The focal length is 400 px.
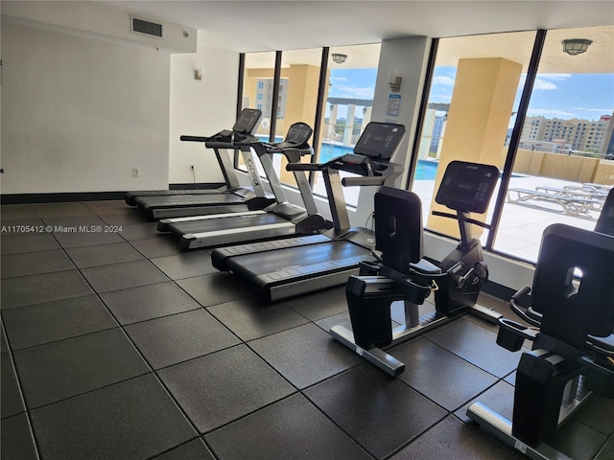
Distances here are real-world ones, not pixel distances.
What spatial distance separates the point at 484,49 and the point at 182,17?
3859 millimetres

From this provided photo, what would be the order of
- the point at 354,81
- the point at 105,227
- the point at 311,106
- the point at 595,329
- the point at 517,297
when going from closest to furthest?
the point at 595,329 → the point at 517,297 → the point at 105,227 → the point at 354,81 → the point at 311,106

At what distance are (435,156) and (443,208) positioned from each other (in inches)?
28.6

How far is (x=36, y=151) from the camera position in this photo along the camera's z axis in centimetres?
553

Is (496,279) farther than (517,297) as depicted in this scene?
Yes

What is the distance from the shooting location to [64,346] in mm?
2562

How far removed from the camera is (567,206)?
166 inches

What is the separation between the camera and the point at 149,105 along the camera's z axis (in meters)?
6.27

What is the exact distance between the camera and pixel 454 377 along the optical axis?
2.64m

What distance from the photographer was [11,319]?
9.13 ft

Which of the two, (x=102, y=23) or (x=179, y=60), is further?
(x=179, y=60)

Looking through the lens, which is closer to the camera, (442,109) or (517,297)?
(517,297)

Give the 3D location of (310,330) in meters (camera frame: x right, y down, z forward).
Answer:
(0.03, 0.77, 3.06)

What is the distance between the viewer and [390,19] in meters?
4.05

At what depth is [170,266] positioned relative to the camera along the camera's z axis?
400 centimetres

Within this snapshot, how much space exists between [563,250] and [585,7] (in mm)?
2418

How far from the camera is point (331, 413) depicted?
7.23ft

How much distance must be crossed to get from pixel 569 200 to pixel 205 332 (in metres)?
3.88

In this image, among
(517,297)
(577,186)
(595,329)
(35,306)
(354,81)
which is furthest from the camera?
(354,81)

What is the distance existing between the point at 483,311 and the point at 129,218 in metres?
4.52

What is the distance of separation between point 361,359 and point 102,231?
12.0 ft

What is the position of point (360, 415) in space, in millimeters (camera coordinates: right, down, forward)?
(297, 1035, 2213)

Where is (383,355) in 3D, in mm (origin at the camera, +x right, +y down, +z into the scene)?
(515, 845, 2678)
